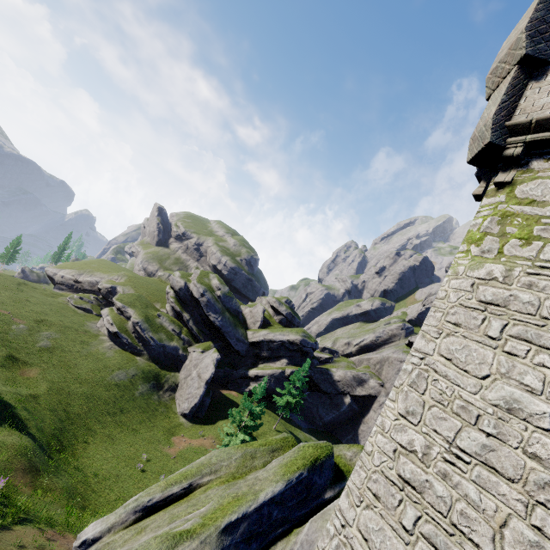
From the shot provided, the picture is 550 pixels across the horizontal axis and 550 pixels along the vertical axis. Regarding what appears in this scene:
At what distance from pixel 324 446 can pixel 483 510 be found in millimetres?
5842

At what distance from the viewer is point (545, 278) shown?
4.82 metres

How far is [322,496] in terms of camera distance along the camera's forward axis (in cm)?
846

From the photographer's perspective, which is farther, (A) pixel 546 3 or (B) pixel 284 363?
(B) pixel 284 363

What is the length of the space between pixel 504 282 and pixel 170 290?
165 feet

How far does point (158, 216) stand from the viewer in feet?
260

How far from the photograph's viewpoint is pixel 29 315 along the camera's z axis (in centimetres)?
3581

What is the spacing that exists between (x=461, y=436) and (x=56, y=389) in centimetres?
3627

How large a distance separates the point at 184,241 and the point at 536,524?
3153 inches

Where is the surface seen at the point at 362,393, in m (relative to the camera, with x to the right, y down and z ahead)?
(14.75, 19.98, 46.50)

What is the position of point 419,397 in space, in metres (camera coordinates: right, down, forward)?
(2.83, 2.40, 5.38)

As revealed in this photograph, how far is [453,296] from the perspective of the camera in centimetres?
576

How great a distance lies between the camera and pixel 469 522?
13.8ft

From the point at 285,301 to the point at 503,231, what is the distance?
2068 inches

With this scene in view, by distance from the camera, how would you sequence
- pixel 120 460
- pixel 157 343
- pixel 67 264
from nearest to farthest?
pixel 120 460
pixel 157 343
pixel 67 264

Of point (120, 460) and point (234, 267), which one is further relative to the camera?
point (234, 267)

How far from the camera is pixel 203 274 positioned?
49.7 metres

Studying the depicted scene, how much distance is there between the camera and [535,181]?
5.59m

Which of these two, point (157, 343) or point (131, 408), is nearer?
point (131, 408)

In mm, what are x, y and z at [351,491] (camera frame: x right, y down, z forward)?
(1550, 4423, 5605)

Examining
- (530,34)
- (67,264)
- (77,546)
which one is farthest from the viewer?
(67,264)

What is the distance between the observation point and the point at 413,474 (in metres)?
4.93

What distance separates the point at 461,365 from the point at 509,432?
115 centimetres
